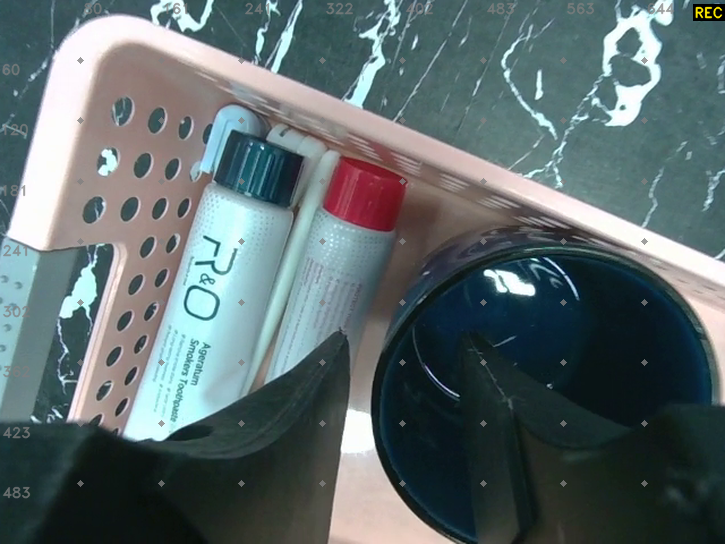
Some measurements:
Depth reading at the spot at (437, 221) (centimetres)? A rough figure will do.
20
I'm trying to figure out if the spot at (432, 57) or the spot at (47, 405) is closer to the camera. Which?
spot at (432, 57)
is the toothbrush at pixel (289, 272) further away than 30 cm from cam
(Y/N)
N
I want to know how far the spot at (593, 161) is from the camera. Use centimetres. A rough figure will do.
19
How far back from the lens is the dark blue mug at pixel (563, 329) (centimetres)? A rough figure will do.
19
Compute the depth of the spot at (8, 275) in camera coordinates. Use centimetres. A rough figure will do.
14
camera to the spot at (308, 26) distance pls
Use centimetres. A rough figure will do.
20
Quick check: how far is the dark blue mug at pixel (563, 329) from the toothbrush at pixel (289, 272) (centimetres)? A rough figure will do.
11
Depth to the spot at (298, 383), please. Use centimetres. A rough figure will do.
10
